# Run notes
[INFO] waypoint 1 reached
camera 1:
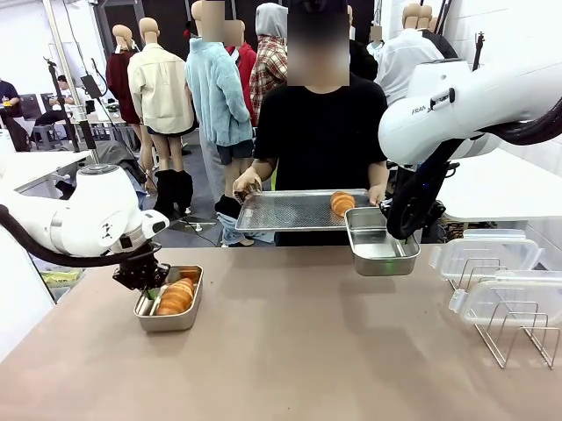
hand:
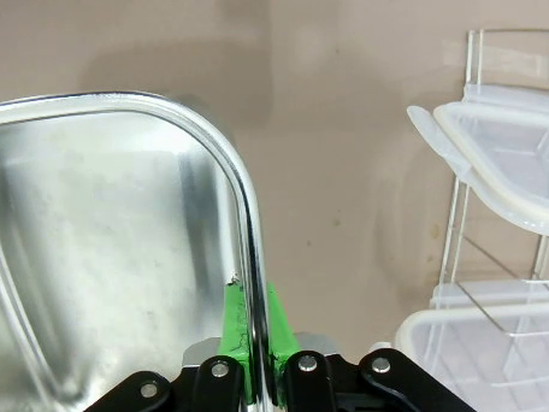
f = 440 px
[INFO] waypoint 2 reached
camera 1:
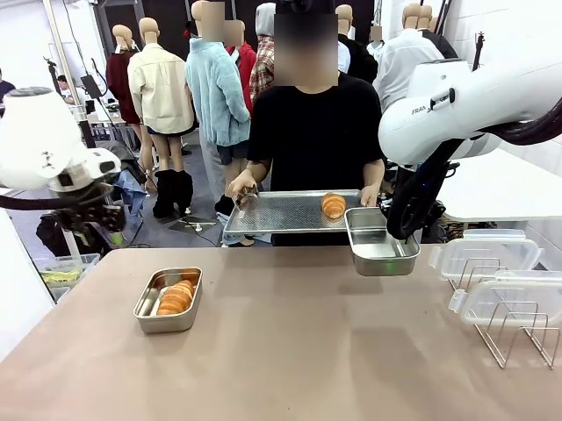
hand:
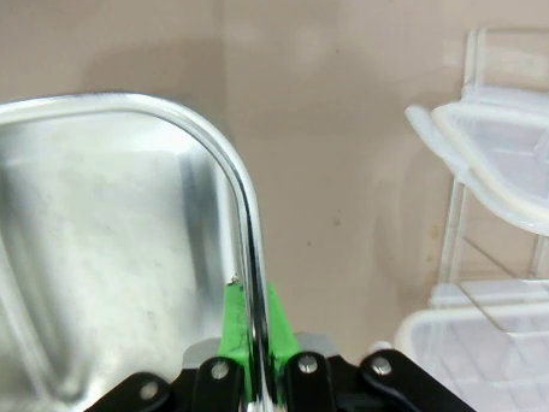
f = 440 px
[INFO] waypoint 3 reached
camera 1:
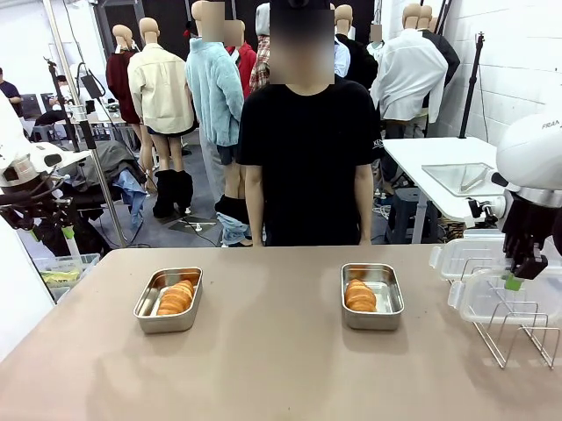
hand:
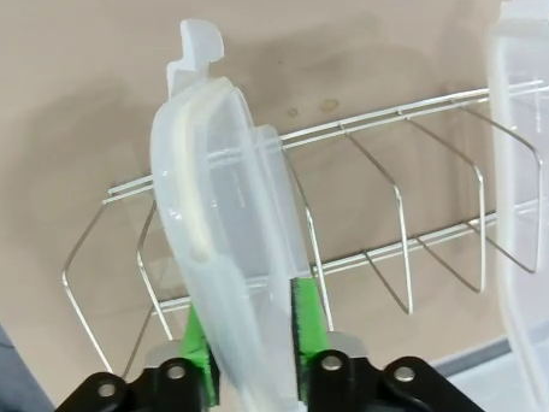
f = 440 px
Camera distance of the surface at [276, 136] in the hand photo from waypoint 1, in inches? 12.0 inches
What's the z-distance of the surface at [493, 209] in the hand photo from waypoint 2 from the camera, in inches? 6.9 inches
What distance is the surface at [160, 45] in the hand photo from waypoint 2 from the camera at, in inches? 11.2 inches
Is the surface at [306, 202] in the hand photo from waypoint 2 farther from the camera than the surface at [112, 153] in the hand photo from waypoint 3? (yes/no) yes
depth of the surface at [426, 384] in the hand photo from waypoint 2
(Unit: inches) 3.8 inches
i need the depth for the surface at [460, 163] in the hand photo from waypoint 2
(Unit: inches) 7.5 inches
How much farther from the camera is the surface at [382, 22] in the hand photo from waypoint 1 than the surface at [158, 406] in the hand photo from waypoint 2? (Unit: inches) 7.3 inches
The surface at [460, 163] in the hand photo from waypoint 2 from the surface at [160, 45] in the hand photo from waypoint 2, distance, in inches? 8.3 inches
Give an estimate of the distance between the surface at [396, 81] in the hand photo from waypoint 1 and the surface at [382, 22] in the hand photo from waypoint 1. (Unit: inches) 1.7 inches
